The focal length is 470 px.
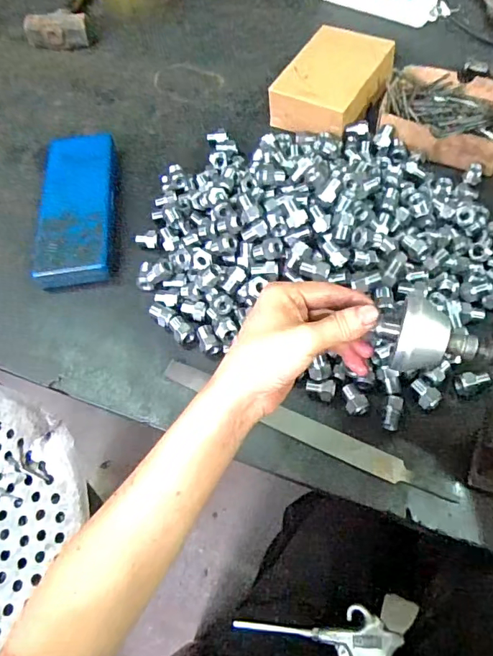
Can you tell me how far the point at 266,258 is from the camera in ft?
1.59

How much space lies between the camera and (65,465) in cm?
48.8

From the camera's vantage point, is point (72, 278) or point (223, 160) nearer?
point (72, 278)

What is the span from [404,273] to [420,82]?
1.152 feet

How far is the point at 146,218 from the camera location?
23.89 inches

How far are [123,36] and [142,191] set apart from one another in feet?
1.37

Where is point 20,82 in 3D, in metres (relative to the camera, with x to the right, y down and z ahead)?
(-0.398, -0.433, 0.821)

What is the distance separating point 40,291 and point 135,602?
0.38m

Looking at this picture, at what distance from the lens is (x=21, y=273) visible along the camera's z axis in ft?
1.83

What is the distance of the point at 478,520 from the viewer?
411 mm

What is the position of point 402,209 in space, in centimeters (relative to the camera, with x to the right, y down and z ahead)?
(17.3, -13.1, 51.8)

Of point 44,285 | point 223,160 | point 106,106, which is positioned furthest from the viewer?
point 106,106

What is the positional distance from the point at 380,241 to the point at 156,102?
0.47m

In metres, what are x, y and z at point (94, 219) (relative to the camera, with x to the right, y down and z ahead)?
(-0.191, -0.137, 0.585)

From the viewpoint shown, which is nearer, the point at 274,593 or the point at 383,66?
the point at 274,593

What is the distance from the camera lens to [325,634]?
0.47 meters

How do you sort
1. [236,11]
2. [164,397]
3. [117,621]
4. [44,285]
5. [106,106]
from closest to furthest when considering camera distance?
[117,621]
[164,397]
[44,285]
[106,106]
[236,11]

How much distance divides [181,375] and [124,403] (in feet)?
0.22

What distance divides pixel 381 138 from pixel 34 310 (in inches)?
19.13

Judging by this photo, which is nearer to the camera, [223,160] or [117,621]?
[117,621]

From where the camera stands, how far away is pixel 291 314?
0.32 metres

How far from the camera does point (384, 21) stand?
0.82 m

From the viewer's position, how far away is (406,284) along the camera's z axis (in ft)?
1.56
